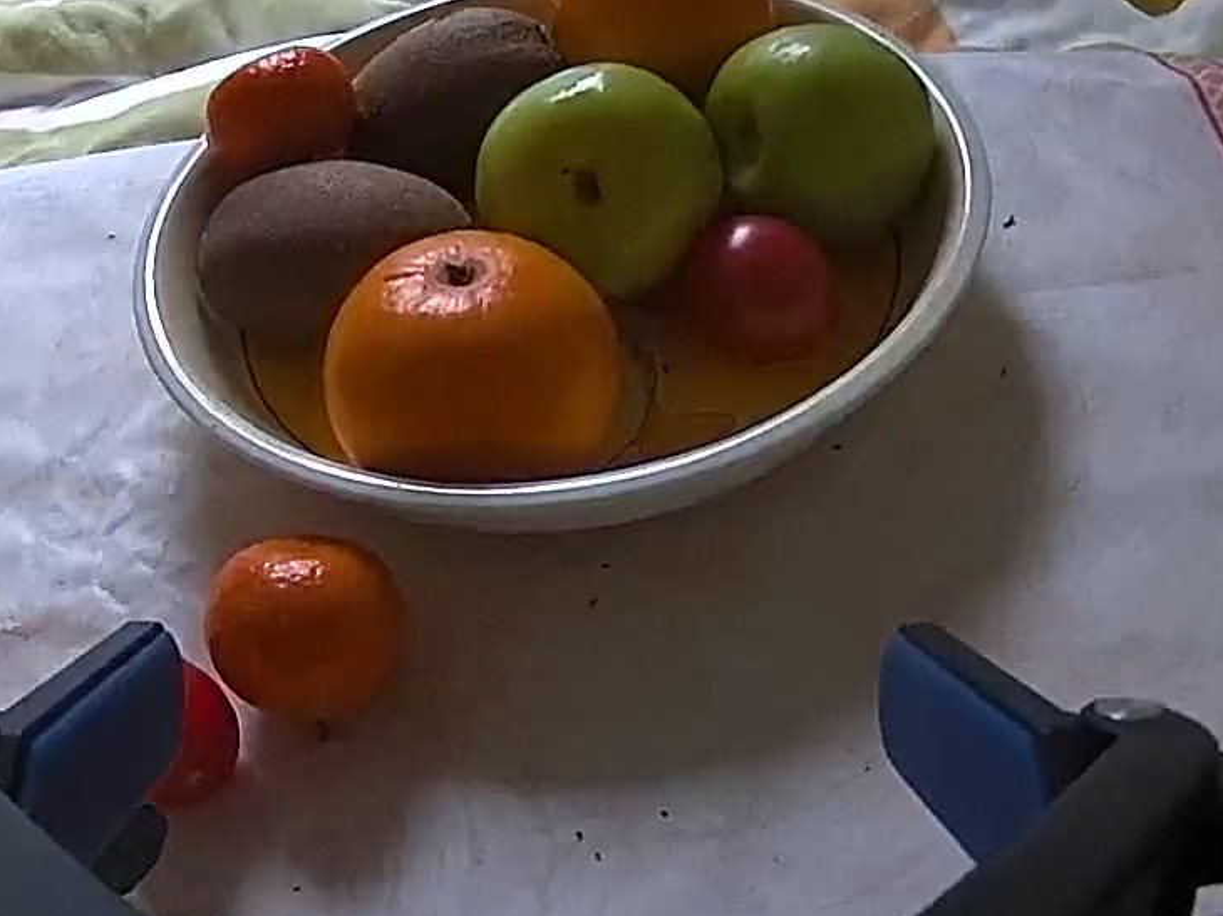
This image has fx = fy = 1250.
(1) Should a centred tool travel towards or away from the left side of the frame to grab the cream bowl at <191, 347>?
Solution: Towards.
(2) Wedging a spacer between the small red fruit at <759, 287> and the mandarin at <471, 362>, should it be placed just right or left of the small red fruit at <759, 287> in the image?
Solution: Left.
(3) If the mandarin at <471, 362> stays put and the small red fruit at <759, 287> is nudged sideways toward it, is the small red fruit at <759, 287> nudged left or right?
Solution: Left.
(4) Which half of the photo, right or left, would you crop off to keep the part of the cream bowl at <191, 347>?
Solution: Right.
